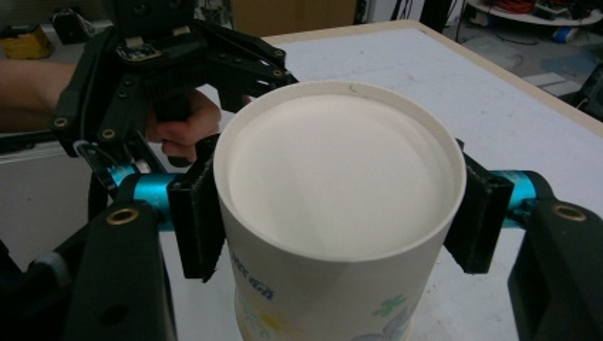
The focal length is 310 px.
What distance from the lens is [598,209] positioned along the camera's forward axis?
0.908 feet

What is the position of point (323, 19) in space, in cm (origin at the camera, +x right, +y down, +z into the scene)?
(13.2, -90.2, 184.0)

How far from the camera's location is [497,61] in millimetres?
2012

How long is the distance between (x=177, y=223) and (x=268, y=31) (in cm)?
194.8

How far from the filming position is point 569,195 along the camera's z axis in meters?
0.288

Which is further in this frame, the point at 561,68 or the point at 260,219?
the point at 561,68

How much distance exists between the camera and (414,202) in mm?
74

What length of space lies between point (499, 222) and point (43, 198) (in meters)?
1.355

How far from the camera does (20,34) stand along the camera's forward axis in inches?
69.88

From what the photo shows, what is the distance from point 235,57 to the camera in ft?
0.600

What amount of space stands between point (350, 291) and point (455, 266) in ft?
0.659

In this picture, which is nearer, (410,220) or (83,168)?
(410,220)

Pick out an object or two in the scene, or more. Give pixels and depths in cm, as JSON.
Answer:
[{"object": "cup", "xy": [334, 192], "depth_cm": 7.6}]

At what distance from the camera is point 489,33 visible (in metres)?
2.370

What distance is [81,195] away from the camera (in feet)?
3.500

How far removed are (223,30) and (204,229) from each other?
15.4cm

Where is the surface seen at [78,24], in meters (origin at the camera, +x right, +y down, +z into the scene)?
(-1.418, -0.926, 1.955)

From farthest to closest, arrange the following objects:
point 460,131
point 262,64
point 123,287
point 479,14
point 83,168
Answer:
point 479,14 → point 83,168 → point 460,131 → point 262,64 → point 123,287
